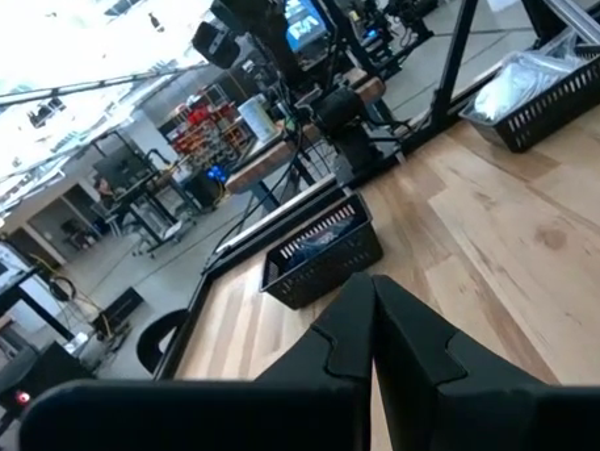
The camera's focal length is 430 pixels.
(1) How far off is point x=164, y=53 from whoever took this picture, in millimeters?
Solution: 5172 mm.
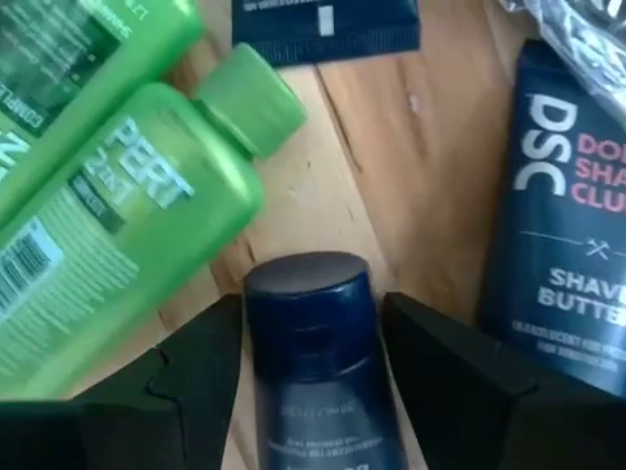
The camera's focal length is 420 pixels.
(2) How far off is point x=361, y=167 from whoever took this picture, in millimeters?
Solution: 111 mm.
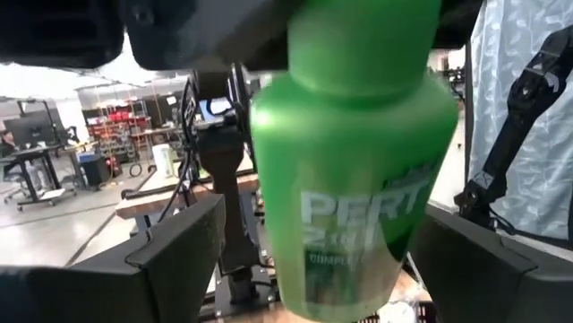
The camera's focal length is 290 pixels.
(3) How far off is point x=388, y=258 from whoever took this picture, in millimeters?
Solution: 71 mm.
